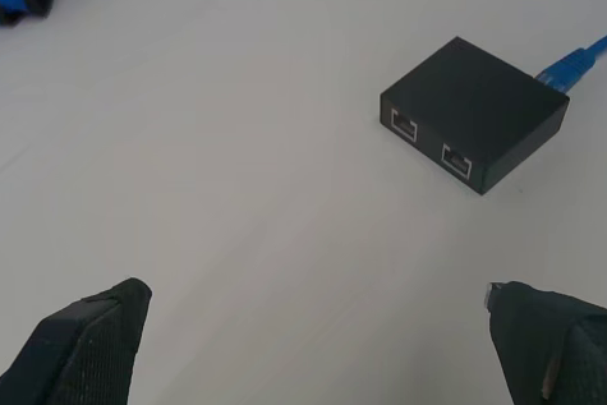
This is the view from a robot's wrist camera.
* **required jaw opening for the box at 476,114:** 0.059 m
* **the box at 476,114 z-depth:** 0.194 m
